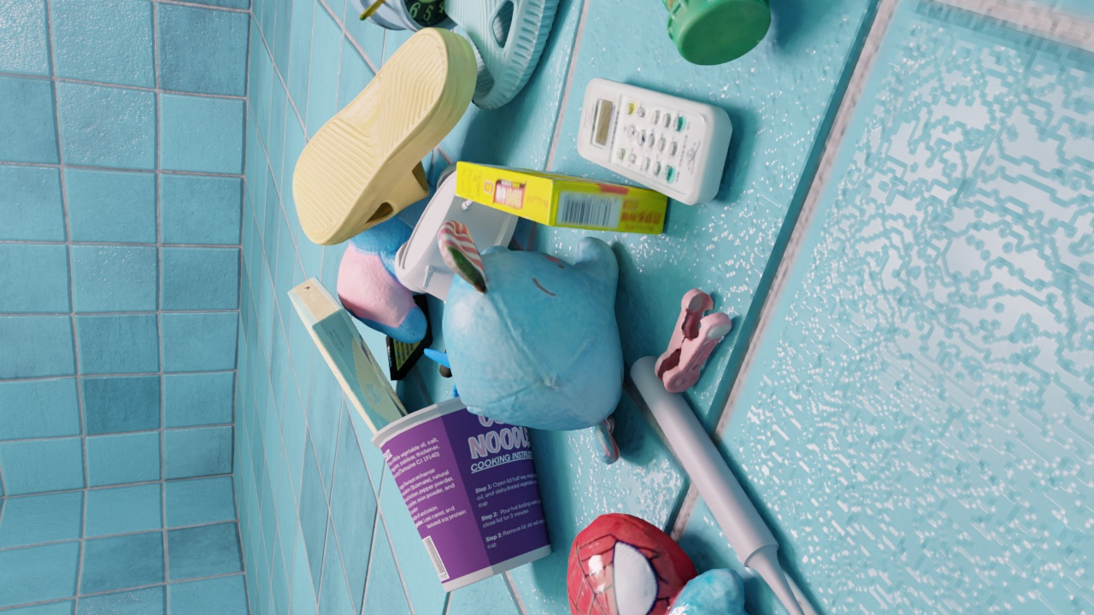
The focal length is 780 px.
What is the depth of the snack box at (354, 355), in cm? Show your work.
Edge pixels: (304, 281), (389, 423)
True size parallel to the image plane ≈ 18.1 cm
Apparent size = √((389 − 304)² + (423 − 281)²) = 165 px
Distance from the camera = focal length × true size ÷ apparent size = 780 × 18.1 ÷ 165 = 85.6 cm
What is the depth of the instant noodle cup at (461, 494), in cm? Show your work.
Edge pixels: (438, 403), (501, 573)
True size parallel to the image plane ≈ 13.8 cm
Apparent size = √((501 − 438)² + (573 − 403)²) = 181 px
Distance from the camera = focal length × true size ÷ apparent size = 780 × 13.8 ÷ 181 = 59.5 cm
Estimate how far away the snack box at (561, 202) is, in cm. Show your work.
Edge pixels: (455, 184), (665, 218)
True size parallel to the image plane ≈ 13.3 cm
Apparent size = √((665 − 455)² + (218 − 184)²) = 213 px
Distance from the camera = focal length × true size ÷ apparent size = 780 × 13.3 ÷ 213 = 48.7 cm
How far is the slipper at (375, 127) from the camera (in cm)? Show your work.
Edge pixels: (475, 57), (304, 233)
True size parallel to the image plane ≈ 21.2 cm
Apparent size = √((475 − 304)² + (233 − 57)²) = 245 px
Distance from the camera = focal length × true size ÷ apparent size = 780 × 21.2 ÷ 245 = 67.5 cm
